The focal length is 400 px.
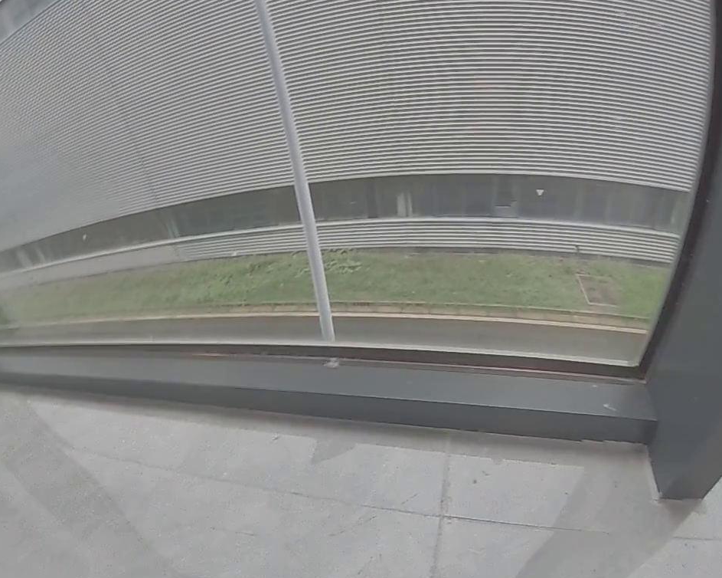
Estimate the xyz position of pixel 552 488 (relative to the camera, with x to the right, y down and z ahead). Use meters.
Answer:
(0.234, 0.212, 0.417)

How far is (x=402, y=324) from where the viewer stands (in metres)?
0.545

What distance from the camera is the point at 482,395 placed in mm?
494

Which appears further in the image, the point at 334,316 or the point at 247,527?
the point at 334,316

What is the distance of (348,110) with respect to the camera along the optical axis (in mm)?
426

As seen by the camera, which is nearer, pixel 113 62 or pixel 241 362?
pixel 113 62

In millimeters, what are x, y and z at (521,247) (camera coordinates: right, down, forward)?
(185, -52, 472)

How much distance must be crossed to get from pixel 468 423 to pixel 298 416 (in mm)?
227

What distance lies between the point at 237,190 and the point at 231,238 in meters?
0.067

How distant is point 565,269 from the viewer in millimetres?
475

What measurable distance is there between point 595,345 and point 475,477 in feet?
0.796

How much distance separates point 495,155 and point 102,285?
58.9cm

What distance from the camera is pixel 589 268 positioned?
468 mm

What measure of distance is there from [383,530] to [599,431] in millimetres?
299

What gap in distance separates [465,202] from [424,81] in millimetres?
133

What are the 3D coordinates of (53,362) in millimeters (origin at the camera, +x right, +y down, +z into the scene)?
(-577, 110, 602)

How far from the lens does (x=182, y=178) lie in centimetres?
48.0

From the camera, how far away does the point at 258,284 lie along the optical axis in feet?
1.786

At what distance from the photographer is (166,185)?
485mm

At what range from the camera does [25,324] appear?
0.627 metres
